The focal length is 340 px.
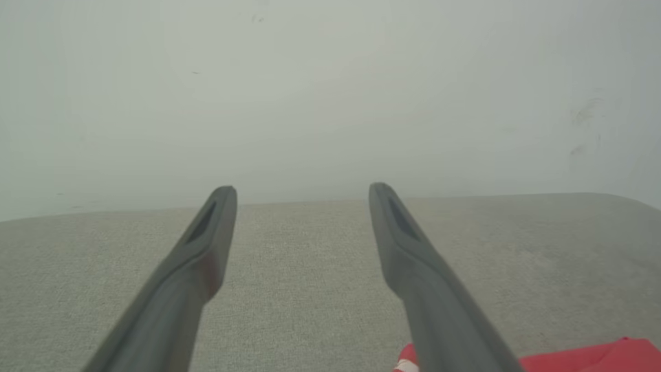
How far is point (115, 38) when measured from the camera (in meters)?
0.523

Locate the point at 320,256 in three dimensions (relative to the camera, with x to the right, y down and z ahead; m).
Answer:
(-0.011, 0.077, 0.375)

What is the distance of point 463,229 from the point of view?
0.454 meters

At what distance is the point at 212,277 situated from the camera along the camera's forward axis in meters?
0.083

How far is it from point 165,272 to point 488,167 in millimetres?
815

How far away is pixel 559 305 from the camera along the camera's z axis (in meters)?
0.330

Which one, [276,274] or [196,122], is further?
[196,122]

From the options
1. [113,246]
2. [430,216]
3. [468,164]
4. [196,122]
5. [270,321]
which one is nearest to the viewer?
[270,321]

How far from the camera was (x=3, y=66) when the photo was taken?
0.504 metres

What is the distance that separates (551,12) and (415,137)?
1.161ft

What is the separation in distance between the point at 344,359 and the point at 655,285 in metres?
0.360

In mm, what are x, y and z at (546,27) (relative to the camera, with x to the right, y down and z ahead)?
(430, -316, 661)

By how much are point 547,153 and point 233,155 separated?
0.712m

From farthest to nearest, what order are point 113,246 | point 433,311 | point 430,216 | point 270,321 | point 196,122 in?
point 196,122 > point 430,216 > point 113,246 > point 270,321 > point 433,311

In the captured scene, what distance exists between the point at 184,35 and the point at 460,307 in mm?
612

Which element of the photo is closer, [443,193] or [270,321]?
[270,321]

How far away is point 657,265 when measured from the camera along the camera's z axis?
40.6cm

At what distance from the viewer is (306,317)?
0.970ft

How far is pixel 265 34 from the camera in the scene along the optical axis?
0.567m

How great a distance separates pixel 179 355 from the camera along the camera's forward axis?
6.5cm

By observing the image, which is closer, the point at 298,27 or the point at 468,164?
the point at 298,27

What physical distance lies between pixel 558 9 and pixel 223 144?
0.704 m

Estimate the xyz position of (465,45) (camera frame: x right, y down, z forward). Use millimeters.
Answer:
(260, -273, 645)
